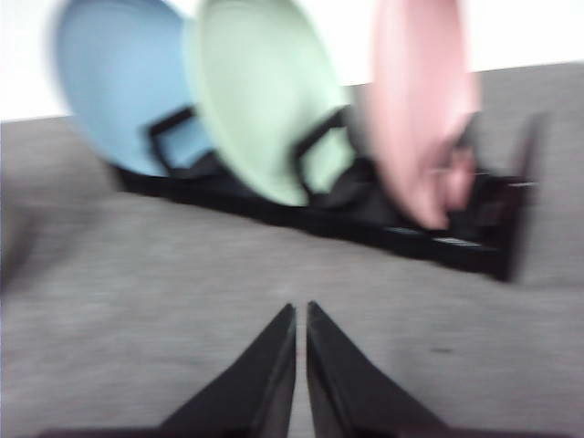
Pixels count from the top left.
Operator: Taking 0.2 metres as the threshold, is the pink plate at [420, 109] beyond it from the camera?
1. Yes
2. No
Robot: 1. Yes
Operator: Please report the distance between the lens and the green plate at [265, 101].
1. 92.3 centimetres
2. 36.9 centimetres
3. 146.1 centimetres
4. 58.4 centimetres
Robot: 2. 36.9 centimetres
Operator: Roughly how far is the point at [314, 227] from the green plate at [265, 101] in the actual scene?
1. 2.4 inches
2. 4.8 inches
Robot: 2. 4.8 inches
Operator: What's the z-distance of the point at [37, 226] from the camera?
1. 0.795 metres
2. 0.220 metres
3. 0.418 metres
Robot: 3. 0.418 metres
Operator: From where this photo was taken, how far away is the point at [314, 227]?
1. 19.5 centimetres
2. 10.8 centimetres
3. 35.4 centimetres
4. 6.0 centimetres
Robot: 3. 35.4 centimetres
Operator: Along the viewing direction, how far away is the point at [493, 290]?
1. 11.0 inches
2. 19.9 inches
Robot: 1. 11.0 inches
